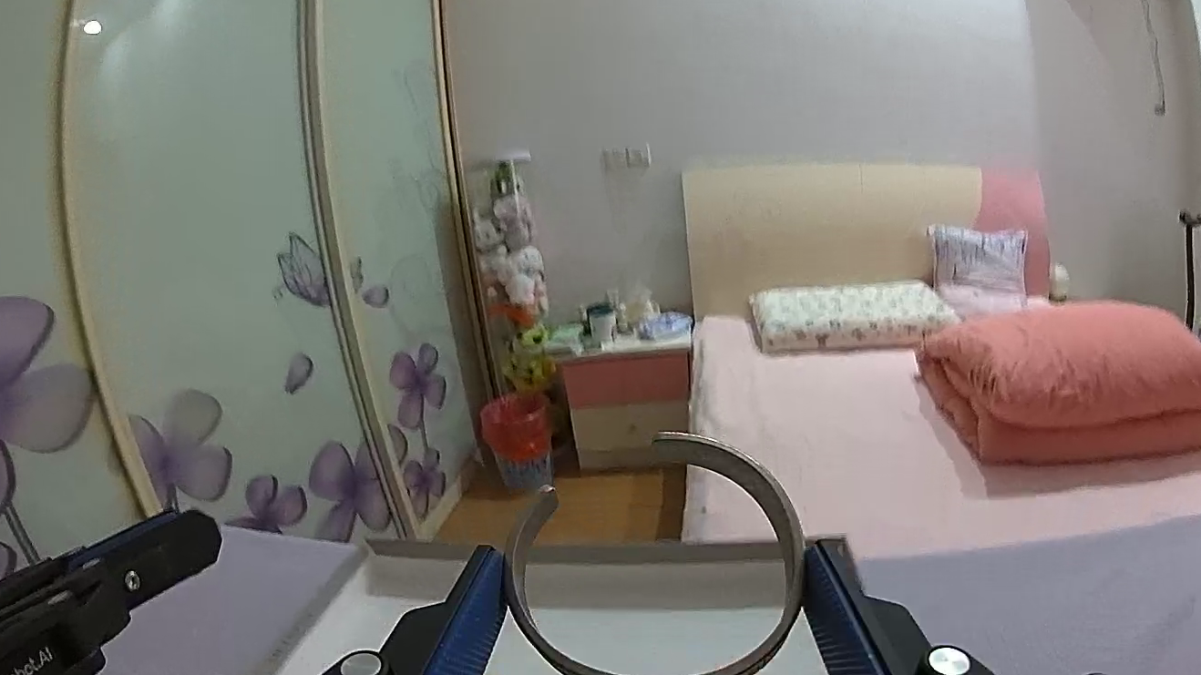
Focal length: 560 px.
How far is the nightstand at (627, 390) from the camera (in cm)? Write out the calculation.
Actual size: about 47.3 cm
Edges: (624, 337), (633, 467)
Size in pixels = sqrt((633 - 624)^2 + (467 - 337)^2) = 130 px
Distance from the camera = focal length * actual size / size in pixels = 560 * 47.3 / 130 = 203.8 cm
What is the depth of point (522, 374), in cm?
211.0
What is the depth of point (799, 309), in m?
1.789
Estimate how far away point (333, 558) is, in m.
0.393
